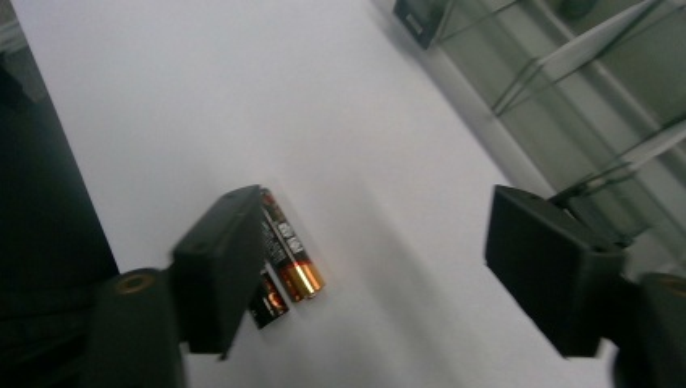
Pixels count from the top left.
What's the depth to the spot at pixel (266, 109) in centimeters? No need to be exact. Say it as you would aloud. Seventeen centimetres
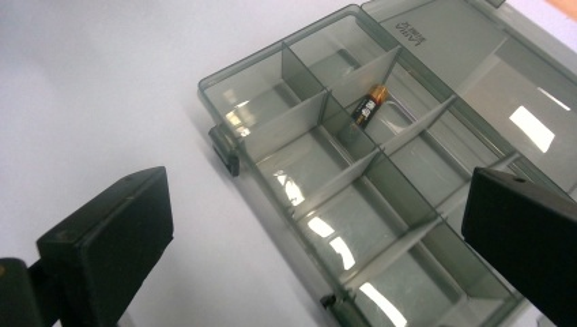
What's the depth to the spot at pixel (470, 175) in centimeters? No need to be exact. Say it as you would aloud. Twenty-one centimetres
